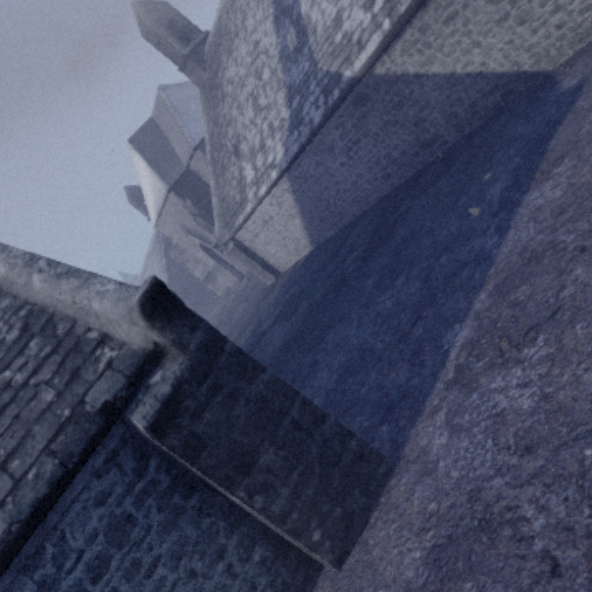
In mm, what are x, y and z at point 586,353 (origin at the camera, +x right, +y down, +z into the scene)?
(2413, 480, 4617)

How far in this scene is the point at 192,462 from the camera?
5096mm

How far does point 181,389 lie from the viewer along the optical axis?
5161mm

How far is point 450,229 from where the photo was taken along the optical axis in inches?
369

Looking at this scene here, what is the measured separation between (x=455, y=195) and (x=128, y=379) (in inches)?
295

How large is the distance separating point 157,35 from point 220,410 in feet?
79.1

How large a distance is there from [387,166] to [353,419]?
9.31m

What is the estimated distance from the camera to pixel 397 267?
10431 mm

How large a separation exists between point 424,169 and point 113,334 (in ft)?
34.7

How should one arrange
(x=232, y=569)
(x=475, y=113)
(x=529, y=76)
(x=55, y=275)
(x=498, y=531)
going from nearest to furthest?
(x=498, y=531)
(x=232, y=569)
(x=55, y=275)
(x=529, y=76)
(x=475, y=113)

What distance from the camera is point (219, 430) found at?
5.22m

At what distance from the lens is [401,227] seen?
1215cm

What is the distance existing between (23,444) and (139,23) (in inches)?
977

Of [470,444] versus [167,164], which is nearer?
[470,444]

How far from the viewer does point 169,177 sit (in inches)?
1297

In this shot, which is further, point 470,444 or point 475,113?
point 475,113

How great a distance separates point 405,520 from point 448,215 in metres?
6.25

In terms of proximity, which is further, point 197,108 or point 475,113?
point 197,108

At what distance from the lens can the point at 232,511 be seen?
5.46 meters

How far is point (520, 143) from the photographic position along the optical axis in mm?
9310

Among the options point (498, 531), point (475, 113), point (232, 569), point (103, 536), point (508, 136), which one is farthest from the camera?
point (475, 113)

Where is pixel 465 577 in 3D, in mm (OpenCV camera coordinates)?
(1257, 2116, 4068)

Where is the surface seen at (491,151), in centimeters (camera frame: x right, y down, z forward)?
(367, -273, 1029)
